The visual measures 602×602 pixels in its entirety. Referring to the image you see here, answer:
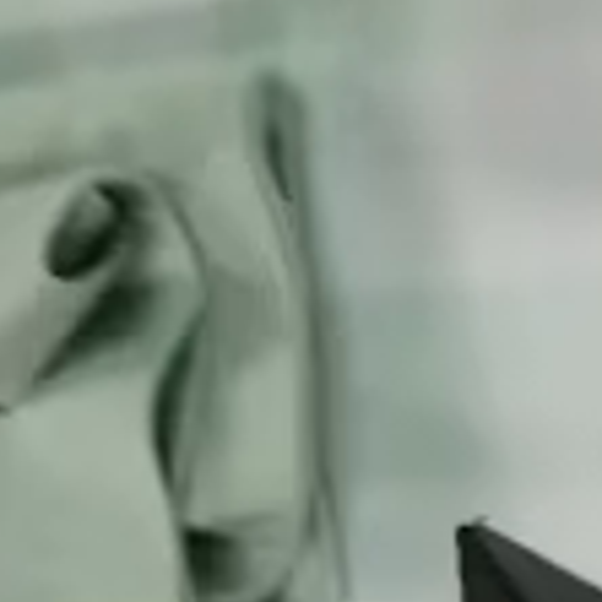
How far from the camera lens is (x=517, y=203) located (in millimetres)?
213

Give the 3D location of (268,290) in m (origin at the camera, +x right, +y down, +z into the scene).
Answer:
(-0.006, -0.002, 0.246)

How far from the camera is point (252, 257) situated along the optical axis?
245 millimetres

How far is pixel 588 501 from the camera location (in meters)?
0.230

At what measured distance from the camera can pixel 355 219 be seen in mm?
232

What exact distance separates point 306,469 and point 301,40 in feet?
0.289

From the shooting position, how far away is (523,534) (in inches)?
9.40

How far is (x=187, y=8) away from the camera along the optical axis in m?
0.233

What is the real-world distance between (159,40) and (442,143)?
0.061m

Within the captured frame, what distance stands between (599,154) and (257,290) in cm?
7.6

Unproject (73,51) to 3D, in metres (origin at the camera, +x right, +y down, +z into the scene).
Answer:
(-0.047, -0.051, 0.253)

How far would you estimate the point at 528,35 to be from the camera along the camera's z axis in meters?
0.201

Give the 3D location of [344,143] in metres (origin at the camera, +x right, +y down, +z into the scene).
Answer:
(0.008, -0.028, 0.225)

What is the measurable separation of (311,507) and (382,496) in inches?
0.69

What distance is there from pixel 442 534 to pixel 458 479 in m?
0.014

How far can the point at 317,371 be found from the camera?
0.820 feet

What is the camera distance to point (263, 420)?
0.260 meters

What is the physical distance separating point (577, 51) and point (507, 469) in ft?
0.260
